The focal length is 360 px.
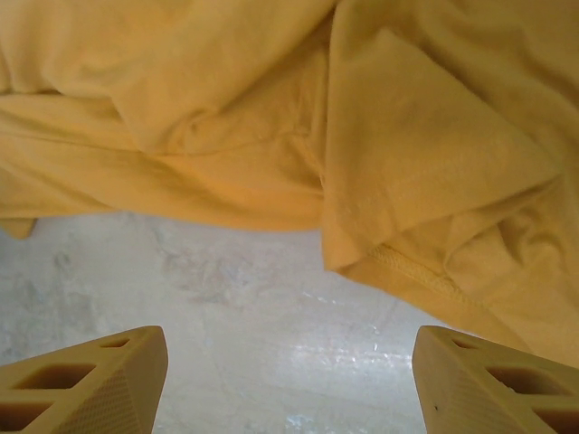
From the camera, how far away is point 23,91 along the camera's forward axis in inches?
10.71

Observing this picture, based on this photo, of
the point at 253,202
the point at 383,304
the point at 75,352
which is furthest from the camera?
the point at 253,202

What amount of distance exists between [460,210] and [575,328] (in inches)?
2.55

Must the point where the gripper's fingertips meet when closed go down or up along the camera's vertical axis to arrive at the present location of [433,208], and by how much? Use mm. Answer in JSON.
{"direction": "up", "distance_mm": 37}

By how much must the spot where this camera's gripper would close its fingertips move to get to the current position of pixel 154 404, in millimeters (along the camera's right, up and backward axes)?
(-34, -14, 5)

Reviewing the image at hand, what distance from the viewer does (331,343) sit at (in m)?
0.209

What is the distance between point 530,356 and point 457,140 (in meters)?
0.098

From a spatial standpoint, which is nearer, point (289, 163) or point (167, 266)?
point (289, 163)

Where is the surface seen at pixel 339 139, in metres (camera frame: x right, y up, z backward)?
(0.025, 0.035, -0.167)

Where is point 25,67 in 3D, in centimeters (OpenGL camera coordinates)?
(-18.5, 10.4, -25.0)

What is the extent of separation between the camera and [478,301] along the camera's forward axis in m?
0.158

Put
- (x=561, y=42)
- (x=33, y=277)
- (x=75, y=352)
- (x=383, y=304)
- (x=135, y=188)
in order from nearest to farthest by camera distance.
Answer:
1. (x=75, y=352)
2. (x=561, y=42)
3. (x=383, y=304)
4. (x=135, y=188)
5. (x=33, y=277)

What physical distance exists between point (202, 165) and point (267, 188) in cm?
5.0

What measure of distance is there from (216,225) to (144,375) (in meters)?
0.165

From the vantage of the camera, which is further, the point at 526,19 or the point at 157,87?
the point at 157,87

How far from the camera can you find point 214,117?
0.202 m

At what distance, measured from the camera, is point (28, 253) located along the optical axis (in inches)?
15.32

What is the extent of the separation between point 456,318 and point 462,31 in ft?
0.410

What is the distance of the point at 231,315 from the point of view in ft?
0.809

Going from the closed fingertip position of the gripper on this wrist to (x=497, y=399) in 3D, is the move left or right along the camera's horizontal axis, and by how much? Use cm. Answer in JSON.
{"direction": "right", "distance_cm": 3.4}

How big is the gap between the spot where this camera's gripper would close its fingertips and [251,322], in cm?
15.1

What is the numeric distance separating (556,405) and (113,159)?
0.911 ft

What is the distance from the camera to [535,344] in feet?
0.493

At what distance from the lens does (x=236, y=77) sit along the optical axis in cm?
18.3

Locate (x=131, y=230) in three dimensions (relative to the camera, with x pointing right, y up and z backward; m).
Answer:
(-0.128, -0.013, -0.291)

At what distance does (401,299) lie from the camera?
0.185 m

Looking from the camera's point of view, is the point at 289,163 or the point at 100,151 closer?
the point at 289,163
